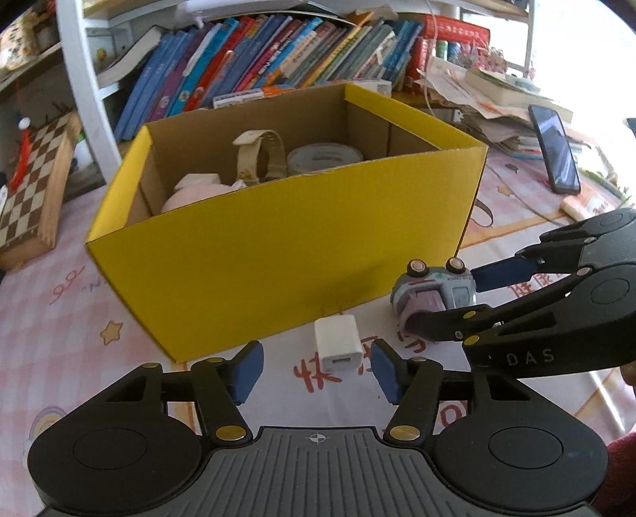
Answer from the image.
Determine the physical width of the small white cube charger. 2.7 cm.
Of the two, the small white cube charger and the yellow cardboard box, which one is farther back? The small white cube charger.
